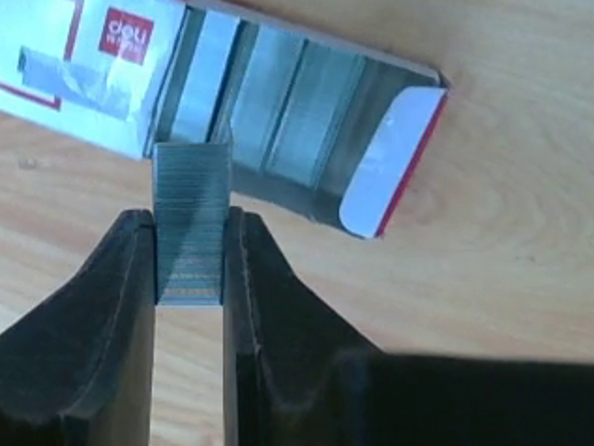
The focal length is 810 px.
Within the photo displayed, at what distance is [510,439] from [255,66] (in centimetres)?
13.7

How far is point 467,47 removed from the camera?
167mm

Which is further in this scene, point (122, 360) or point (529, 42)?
point (529, 42)

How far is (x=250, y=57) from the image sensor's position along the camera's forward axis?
163mm

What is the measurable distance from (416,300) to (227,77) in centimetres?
7.2

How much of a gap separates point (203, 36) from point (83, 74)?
0.027 metres

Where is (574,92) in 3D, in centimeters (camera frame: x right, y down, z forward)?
(5.5, -2.7, 16.9)

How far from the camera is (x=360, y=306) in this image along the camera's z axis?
202mm

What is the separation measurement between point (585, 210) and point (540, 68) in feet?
0.113

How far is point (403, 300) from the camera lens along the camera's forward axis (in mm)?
200

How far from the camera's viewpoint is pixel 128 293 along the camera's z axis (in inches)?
4.07

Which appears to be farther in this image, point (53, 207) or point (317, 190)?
point (53, 207)

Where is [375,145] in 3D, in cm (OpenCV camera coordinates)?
(1.6, -1.6, 16.7)

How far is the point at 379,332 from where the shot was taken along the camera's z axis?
206mm

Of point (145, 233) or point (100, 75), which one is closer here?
point (145, 233)

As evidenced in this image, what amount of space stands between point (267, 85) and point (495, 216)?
0.195 feet

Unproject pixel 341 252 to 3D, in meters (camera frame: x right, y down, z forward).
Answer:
(0.010, 0.006, 0.195)

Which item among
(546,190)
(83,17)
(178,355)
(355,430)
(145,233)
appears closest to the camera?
(355,430)

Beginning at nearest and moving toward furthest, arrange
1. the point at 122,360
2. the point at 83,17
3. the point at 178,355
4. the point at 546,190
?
the point at 122,360, the point at 83,17, the point at 546,190, the point at 178,355

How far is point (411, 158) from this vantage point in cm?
17.0

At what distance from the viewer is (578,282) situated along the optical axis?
0.630ft

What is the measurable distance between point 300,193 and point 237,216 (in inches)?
1.60

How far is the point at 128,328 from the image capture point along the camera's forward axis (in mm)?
92
